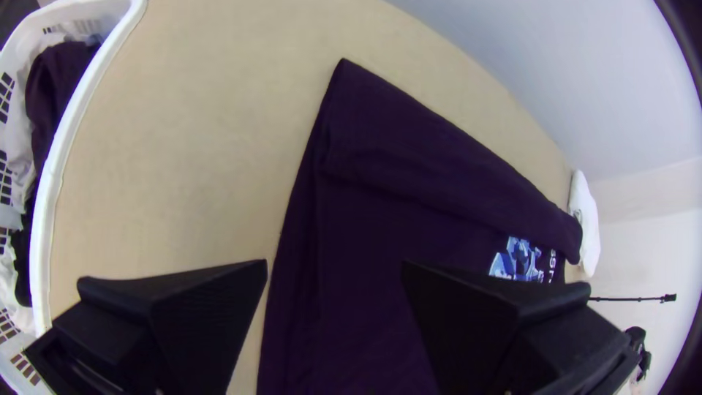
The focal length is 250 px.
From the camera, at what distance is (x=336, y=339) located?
19.6cm

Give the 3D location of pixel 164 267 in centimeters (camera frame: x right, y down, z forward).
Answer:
(-12.8, 4.9, 15.5)

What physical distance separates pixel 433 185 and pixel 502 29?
0.420m

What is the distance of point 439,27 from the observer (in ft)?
1.295

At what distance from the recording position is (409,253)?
231 mm

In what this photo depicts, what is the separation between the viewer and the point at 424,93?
27.0 centimetres

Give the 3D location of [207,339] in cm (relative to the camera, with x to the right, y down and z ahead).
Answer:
(-3.8, 4.1, 6.1)

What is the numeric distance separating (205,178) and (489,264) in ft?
1.093

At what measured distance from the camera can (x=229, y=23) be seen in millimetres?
192

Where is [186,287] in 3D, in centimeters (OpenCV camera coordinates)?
(-3.8, 2.2, 5.5)

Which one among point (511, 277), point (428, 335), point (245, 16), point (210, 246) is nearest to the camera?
point (428, 335)

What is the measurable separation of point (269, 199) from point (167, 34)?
20.3 centimetres

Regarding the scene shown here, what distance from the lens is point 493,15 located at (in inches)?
12.37

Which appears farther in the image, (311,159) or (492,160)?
(492,160)

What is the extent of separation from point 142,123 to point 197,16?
0.431ft

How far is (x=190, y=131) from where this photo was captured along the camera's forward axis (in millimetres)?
173

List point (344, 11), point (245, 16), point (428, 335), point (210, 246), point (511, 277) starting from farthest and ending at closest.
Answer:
point (511, 277), point (344, 11), point (245, 16), point (210, 246), point (428, 335)

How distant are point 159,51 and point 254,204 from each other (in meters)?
0.180

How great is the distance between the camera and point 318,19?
0.230 m

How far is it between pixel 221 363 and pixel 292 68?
0.760 feet

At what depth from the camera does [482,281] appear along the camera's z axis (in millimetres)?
63

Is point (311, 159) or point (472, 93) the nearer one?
point (311, 159)

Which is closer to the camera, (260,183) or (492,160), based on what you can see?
(260,183)
